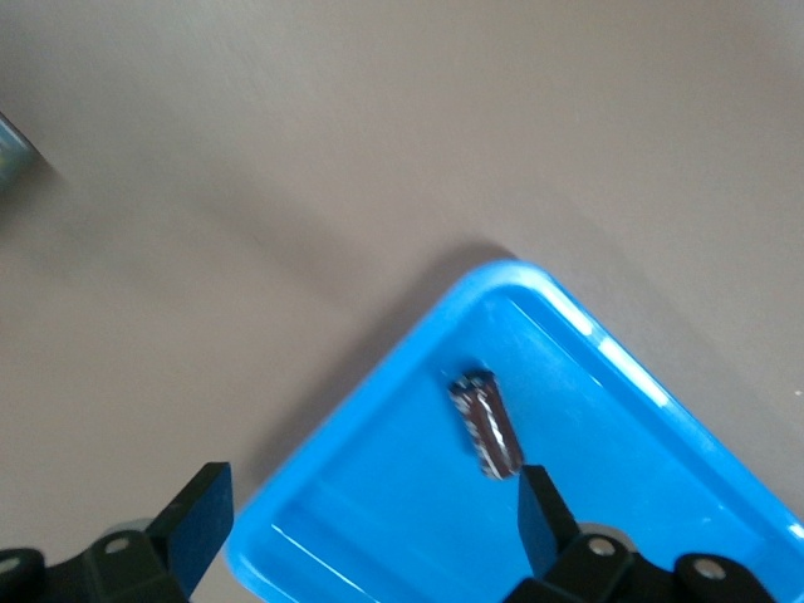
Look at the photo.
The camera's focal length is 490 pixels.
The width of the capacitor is 1.0 in.
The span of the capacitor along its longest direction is 2.6 in.
